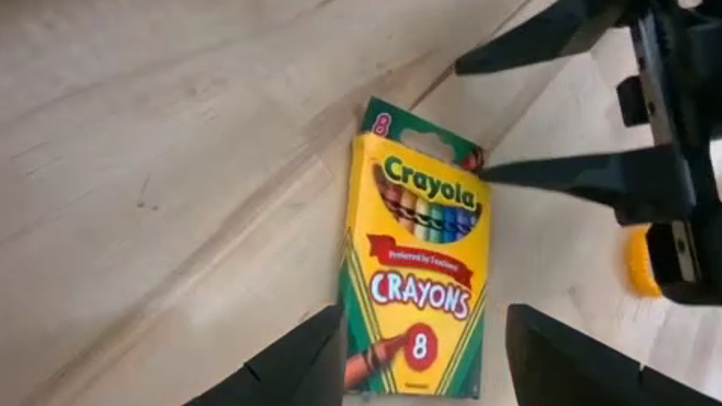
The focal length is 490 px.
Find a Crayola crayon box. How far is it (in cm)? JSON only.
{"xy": [417, 222], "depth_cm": 19.7}
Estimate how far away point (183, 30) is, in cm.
16.0
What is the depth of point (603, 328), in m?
0.285
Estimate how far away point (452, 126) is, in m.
0.231
